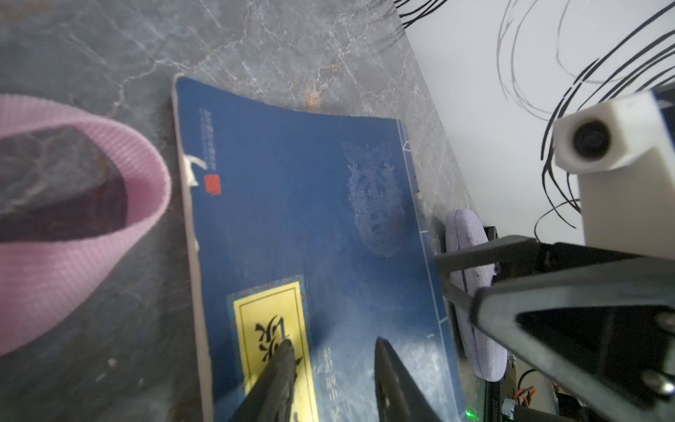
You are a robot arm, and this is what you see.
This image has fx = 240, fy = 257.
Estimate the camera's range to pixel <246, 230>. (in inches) About 3.8 inches
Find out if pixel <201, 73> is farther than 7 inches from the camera No
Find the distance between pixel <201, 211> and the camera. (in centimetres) About 8.8 centimetres
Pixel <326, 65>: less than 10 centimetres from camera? No
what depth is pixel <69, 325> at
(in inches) About 2.5 inches
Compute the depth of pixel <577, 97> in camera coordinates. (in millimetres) About 315 millimetres
